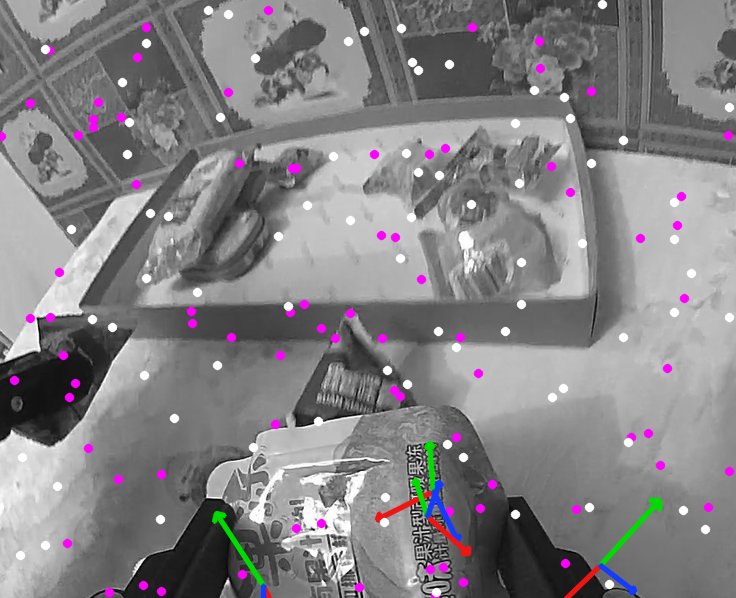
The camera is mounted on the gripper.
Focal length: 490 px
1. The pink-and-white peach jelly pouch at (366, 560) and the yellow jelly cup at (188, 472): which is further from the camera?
The yellow jelly cup
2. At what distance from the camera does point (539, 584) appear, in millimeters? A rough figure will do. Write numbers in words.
Seventy-four millimetres
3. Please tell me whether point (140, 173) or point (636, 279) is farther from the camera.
Point (140, 173)
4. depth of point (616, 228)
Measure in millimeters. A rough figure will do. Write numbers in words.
Two hundred twenty-seven millimetres
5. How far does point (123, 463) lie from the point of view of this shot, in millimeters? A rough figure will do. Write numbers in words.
Two hundred ten millimetres
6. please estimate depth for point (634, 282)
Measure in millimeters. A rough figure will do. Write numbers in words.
Two hundred two millimetres
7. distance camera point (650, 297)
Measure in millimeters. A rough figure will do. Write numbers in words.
One hundred ninety-four millimetres
